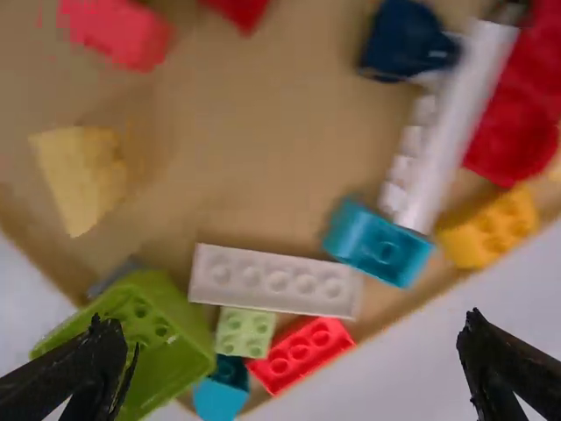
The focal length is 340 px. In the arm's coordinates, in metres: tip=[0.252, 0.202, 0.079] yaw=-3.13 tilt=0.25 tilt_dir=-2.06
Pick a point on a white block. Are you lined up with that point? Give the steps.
White block: at (273, 281)
Spot straight below the gripper: (266, 228)
Offset right in the picture ≈ 0.003 m
Offset up in the picture ≈ -0.027 m
Picture right, in the arm's axes = (cos(yaw), sin(yaw)) = (cos(-3.13), sin(-3.13)) = (-1.000, -0.012)
Picture up, in the arm's axes = (-sin(yaw), cos(yaw)) = (0.012, -1.000)
Move = offset right × picture right + offset up × picture up = 0.003 × (-1.000, -0.012) + (-0.027) × (0.012, -1.000) = (-0.003, 0.027) m
New position = tip + move = (0.252, 0.202) + (-0.003, 0.027) = (0.249, 0.229) m
Distance to move = √((-0.003)² + 0.027²) = 0.027 m
Lined up (within 0.02 m)? 0.027 ≥ 0.02, so no
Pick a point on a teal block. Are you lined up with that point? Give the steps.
Teal block: at (377, 241)
Spot straight below the gripper: (266, 228)
Offset right in the picture ≈ 0.061 m
Offset up in the picture ≈ -0.005 m
Picture right, in the arm's axes = (cos(yaw), sin(yaw)) = (cos(-3.13), sin(-3.13)) = (-1.000, -0.012)
Picture up, in the arm's axes = (-sin(yaw), cos(yaw)) = (0.012, -1.000)
Move = offset right × picture right + offset up × picture up = 0.061 × (-1.000, -0.012) + (-0.005) × (0.012, -1.000) = (-0.061, 0.004) m
New position = tip + move = (0.252, 0.202) + (-0.061, 0.004) = (0.191, 0.206) m
Distance to move = √((-0.061)² + 0.004²) = 0.061 m
Lined up (within 0.02 m)? 0.061 ≥ 0.02, so no
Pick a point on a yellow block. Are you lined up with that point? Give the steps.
Yellow block: at (81, 175)
Spot straight below the gripper: (266, 228)
Offset right in the picture ≈ -0.082 m
Offset up in the picture ≈ 0.038 m
Picture right, in the arm's axes = (cos(yaw), sin(yaw)) = (cos(-3.13), sin(-3.13)) = (-1.000, -0.012)
Picture up, in the arm's axes = (-sin(yaw), cos(yaw)) = (0.012, -1.000)
Move = offset right × picture right + offset up × picture up = -0.082 × (-1.000, -0.012) + 0.038 × (0.012, -1.000) = (0.082, -0.037) m
New position = tip + move = (0.252, 0.202) + (0.082, -0.037) = (0.334, 0.165) m
Distance to move = √(0.082² + (-0.037)²) = 0.090 m
Lined up (within 0.02 m)? 0.090 ≥ 0.02, so no
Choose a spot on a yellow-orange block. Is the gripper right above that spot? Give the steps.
Yellow-orange block: at (491, 230)
Spot straight below the gripper: (266, 228)
Offset right in the picture ≈ 0.129 m
Offset up in the picture ≈ 0.000 m
Picture right, in the arm's axes = (cos(yaw), sin(yaw)) = (cos(-3.13), sin(-3.13)) = (-1.000, -0.012)
Picture up, in the arm's axes = (-sin(yaw), cos(yaw)) = (0.012, -1.000)
Move = offset right × picture right + offset up × picture up = 0.129 × (-1.000, -0.012) + 0.000 × (0.012, -1.000) = (-0.129, -0.002) m
New position = tip + move = (0.252, 0.202) + (-0.129, -0.002) = (0.123, 0.200) m
Distance to move = √((-0.129)² + (-0.002)²) = 0.129 m
Lined up (within 0.02 m)? 0.129 ≥ 0.02, so no
